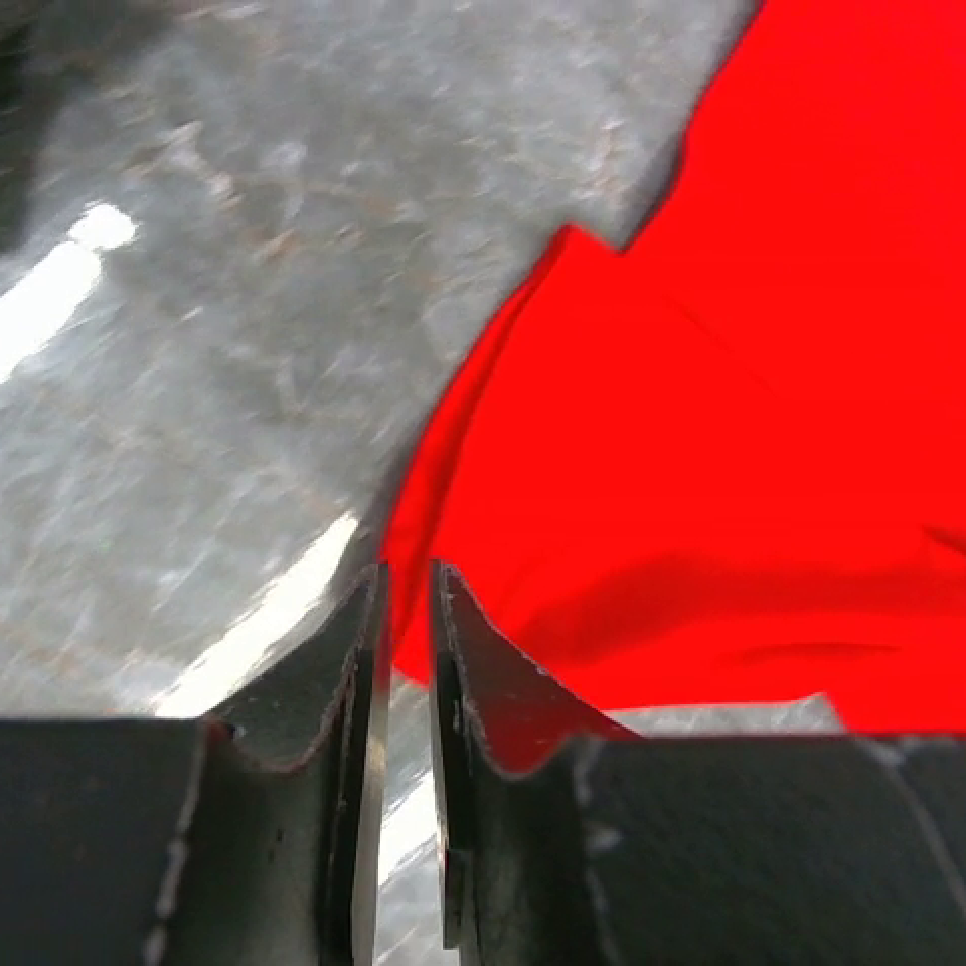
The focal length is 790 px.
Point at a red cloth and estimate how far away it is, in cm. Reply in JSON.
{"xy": [733, 463], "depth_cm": 24.9}
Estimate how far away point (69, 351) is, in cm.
19.0
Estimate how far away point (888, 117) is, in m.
0.24
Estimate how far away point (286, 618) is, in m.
0.22
